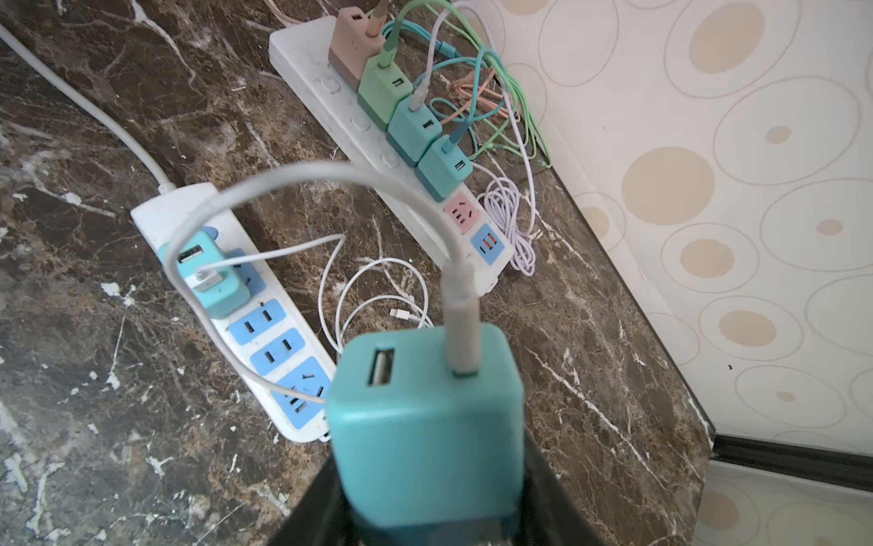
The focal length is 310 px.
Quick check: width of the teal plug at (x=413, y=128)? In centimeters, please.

4.3cm.

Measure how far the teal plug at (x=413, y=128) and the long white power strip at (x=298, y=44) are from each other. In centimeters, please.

13.3cm.

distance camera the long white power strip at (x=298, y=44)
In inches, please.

11.0in.

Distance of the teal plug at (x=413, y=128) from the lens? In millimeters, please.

268mm.

